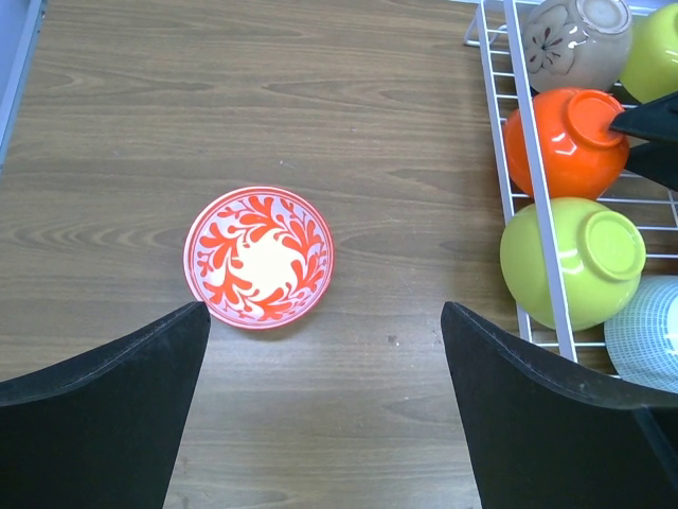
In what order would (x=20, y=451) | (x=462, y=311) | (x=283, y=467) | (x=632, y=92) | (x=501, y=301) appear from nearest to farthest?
(x=20, y=451)
(x=462, y=311)
(x=283, y=467)
(x=501, y=301)
(x=632, y=92)

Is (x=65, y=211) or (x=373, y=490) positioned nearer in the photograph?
(x=373, y=490)

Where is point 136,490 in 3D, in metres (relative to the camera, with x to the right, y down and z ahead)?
(-0.049, 0.055, 0.098)

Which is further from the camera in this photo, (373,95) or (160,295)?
(373,95)

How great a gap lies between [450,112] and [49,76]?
0.409 meters

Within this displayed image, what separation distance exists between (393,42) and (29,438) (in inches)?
19.34

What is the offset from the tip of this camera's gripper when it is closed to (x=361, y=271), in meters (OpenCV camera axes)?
(0.025, -0.007, 0.234)

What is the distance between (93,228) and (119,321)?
0.090 metres

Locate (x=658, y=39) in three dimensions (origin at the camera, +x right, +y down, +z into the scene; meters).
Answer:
(0.298, -0.207, 0.387)

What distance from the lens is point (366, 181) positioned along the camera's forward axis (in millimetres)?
409

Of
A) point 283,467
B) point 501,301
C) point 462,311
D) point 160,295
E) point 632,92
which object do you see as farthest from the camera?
point 632,92

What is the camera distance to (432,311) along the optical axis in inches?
14.96

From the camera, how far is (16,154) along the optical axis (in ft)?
1.250

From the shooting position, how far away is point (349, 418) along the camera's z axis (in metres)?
0.347

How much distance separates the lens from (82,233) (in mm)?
367

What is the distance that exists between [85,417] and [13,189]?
0.395m

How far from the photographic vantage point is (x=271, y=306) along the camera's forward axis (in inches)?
13.51

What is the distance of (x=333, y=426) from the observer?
0.344 m

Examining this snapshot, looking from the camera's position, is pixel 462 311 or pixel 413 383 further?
pixel 413 383

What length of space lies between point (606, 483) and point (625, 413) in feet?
0.051

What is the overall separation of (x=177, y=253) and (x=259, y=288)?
0.275 feet

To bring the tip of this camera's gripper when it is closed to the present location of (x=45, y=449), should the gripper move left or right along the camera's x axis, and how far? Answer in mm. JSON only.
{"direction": "left", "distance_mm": 43}

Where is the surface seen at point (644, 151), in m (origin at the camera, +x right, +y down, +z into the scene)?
(0.283, -0.101, 0.383)

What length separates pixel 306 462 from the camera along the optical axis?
334 mm

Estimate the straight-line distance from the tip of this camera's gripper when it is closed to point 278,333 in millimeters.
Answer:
221

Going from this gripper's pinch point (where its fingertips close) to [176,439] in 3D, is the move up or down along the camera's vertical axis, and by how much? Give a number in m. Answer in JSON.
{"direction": "down", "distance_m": 0.034}

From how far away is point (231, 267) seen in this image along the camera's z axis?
35.4 cm
